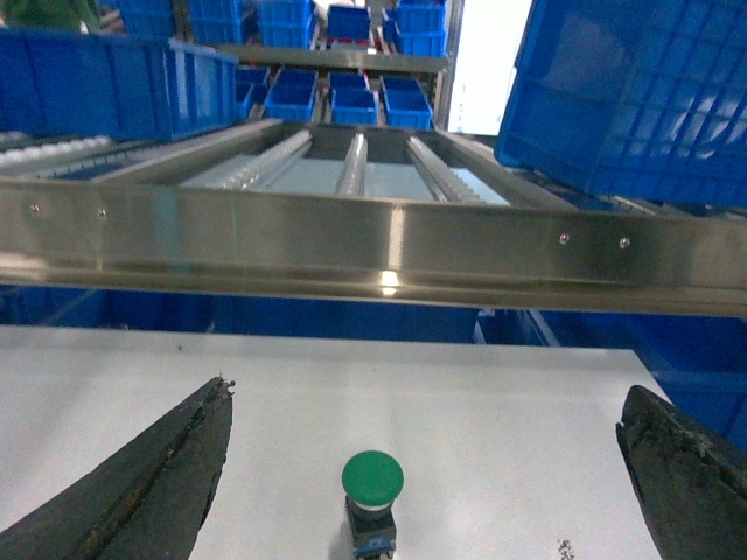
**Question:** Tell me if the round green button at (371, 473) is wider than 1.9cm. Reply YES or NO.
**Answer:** YES

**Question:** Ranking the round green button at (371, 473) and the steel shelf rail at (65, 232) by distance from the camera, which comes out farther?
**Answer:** the steel shelf rail

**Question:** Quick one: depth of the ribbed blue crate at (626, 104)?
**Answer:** approx. 442mm

